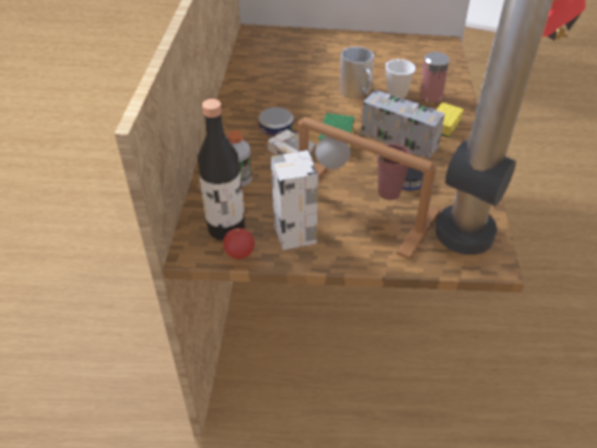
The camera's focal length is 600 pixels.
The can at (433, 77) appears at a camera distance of 154 cm.
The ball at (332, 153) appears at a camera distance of 120 cm.
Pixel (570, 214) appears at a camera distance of 225 cm.
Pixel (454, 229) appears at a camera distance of 120 cm.
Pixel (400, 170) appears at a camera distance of 118 cm.
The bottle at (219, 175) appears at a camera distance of 112 cm.
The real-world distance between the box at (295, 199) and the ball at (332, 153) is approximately 14 cm.
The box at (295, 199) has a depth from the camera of 113 cm.
